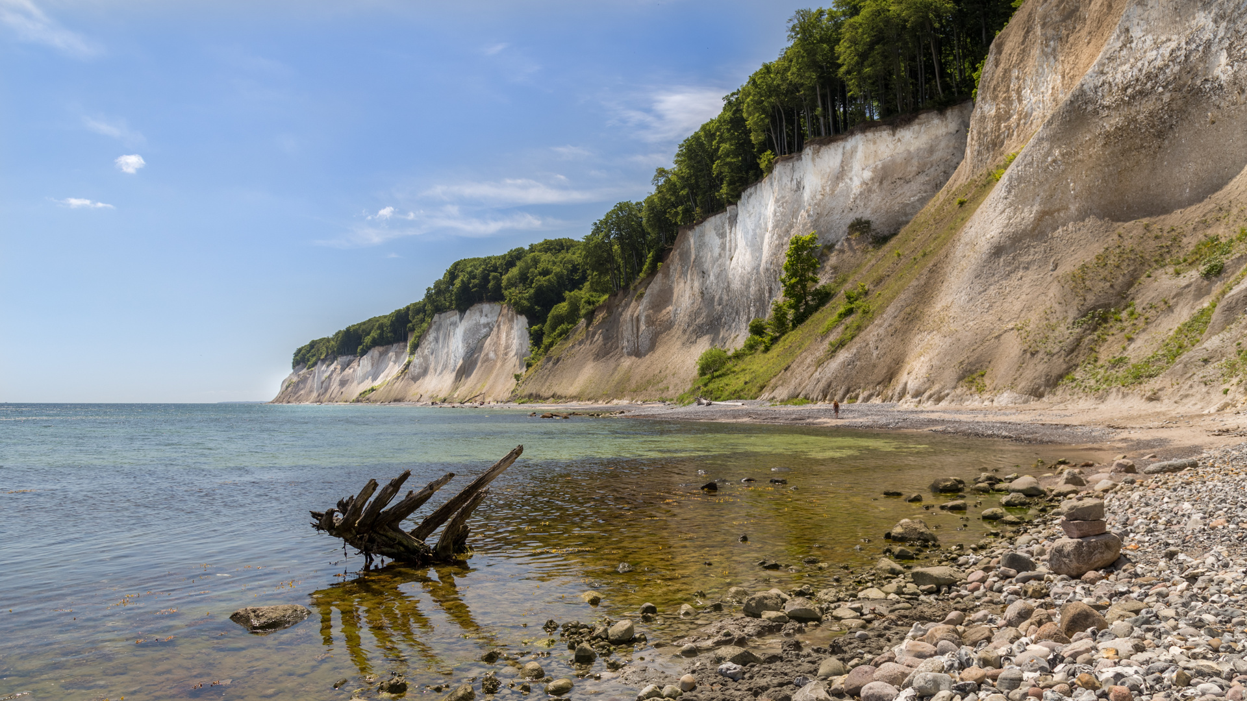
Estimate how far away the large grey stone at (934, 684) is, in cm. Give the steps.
Endpoints: (912, 685), (952, 681)
Real span ≈ 29.3 cm
Span in the image = √((952 - 912)² + (685 - 681)²) = 40 px
Focal length ≈ 660 px
Depth = focal length · real span / span in the image = 660 · 29.3 / 40 = 483.4 cm
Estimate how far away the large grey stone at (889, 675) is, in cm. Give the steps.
Endpoints: (875, 669), (906, 677)
Real span ≈ 25.6 cm
Span in the image = √((906 - 875)² + (677 - 669)²) = 32 px
Depth = focal length · real span / span in the image = 660 · 25.6 / 32 = 528.0 cm
